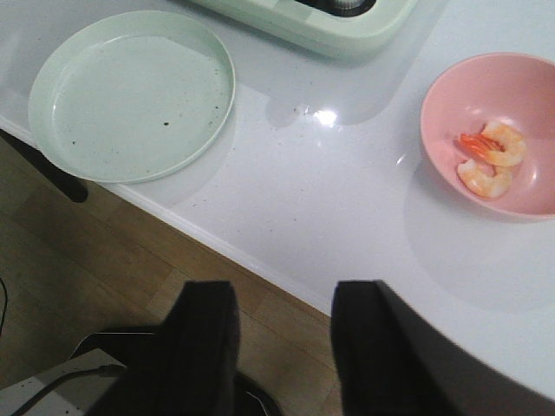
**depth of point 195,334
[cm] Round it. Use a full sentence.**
Point 195,334 lies at roughly 9 centimetres from the camera.

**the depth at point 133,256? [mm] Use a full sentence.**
Along the camera's viewing axis, point 133,256 is 1224 millimetres out.

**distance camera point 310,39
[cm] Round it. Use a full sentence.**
Along the camera's viewing axis, point 310,39 is 36 centimetres out.

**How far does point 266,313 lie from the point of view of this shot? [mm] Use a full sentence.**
Point 266,313 is at a depth of 1081 millimetres.

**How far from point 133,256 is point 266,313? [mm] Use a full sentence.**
The vector from point 266,313 to point 133,256 has a length of 429 millimetres.

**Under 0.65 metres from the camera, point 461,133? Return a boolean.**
True

